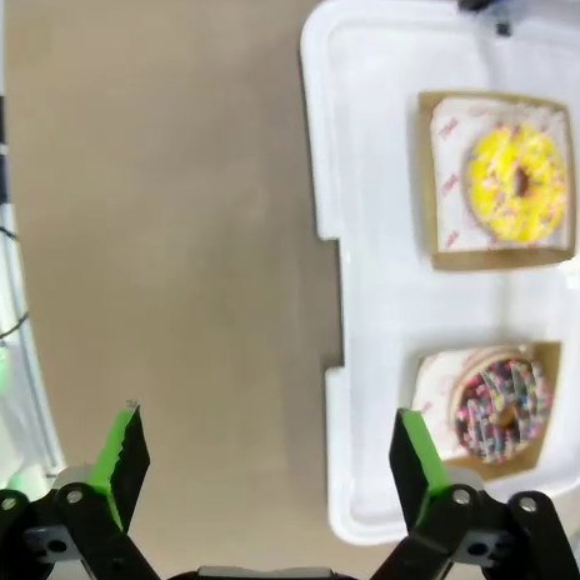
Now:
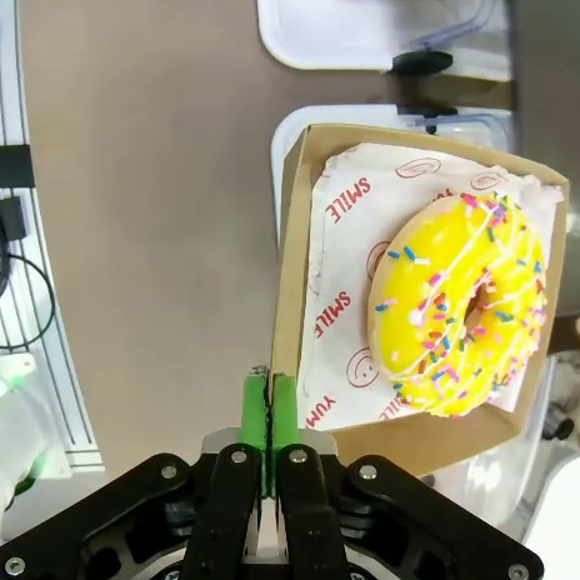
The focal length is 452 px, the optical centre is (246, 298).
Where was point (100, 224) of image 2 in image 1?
[76, 153]
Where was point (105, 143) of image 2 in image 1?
[89, 53]
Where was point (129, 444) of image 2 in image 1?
hidden
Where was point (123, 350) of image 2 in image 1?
[98, 329]
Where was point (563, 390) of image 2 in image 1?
out of view
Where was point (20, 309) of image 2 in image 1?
out of view
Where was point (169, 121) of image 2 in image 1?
[170, 25]
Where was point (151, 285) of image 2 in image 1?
[139, 236]
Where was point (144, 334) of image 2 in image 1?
[127, 306]
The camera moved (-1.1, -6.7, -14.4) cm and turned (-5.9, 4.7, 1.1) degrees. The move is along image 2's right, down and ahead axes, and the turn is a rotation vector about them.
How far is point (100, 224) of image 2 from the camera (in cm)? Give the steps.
In image 1: (76, 153)
Lens distortion: too large to triangulate
Estimated depth ≈ 44.2 cm
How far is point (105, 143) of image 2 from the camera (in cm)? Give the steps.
In image 1: (89, 53)
Lens distortion: too large to triangulate
Estimated depth ≈ 41.8 cm
